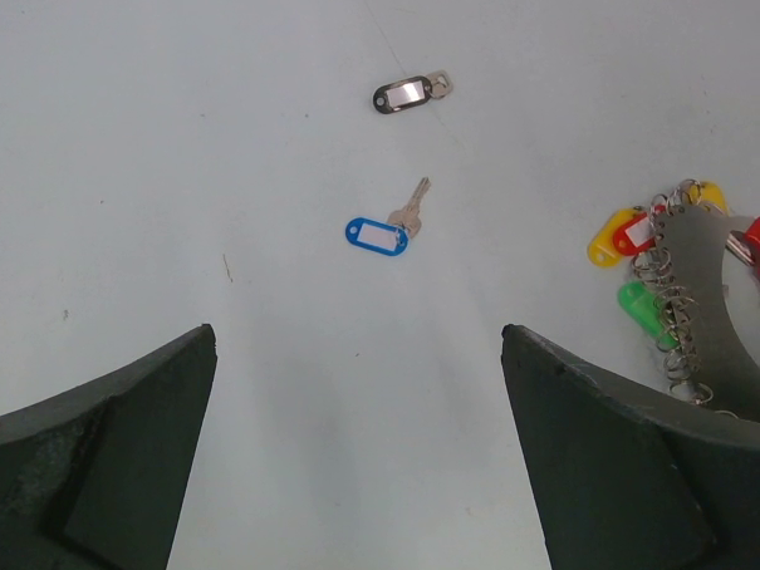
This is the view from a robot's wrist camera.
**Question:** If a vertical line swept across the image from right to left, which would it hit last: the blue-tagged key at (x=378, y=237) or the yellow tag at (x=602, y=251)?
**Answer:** the blue-tagged key

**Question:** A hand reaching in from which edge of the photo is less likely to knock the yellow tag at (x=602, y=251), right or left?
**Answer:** left

